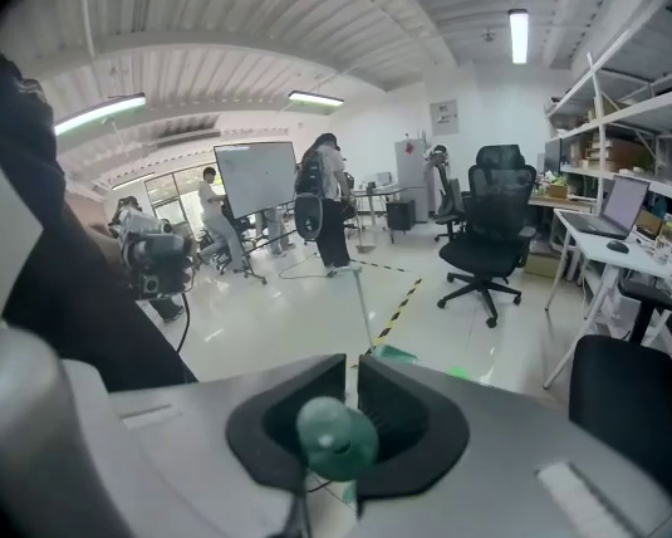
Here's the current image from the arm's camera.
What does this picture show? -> A gripper holds a green object in a bright white workspace with people, office chairs and a whiteboard in the background.
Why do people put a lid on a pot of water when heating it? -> The lid keeps heat in, so the water boils sooner.
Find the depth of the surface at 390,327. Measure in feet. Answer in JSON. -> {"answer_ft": 4.3}
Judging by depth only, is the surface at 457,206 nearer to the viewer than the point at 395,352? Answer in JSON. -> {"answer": false}
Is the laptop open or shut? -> Open
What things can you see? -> There are office chairs, a laptop, a mouse, a whiteboard, shelves, ceiling lights, a few people and a green object in the gripper.
